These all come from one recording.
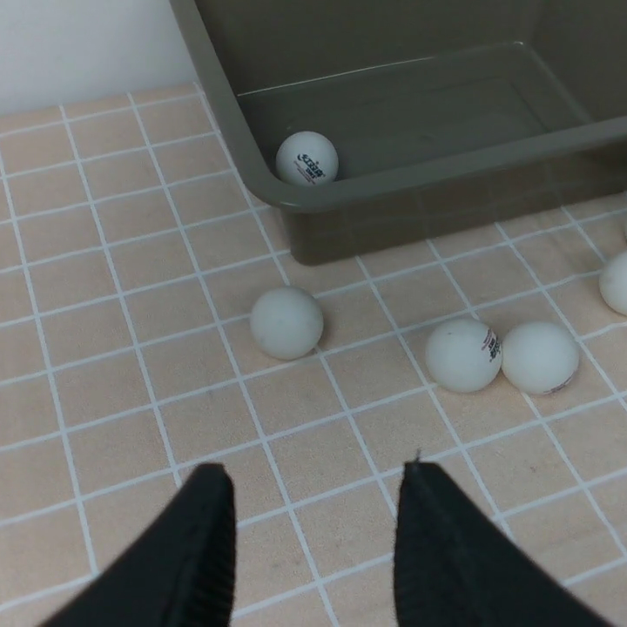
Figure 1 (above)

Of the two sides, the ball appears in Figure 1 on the right.
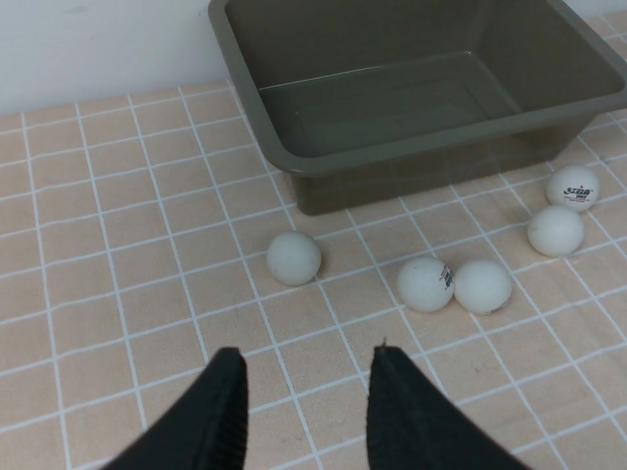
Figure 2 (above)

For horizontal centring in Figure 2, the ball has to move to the left.
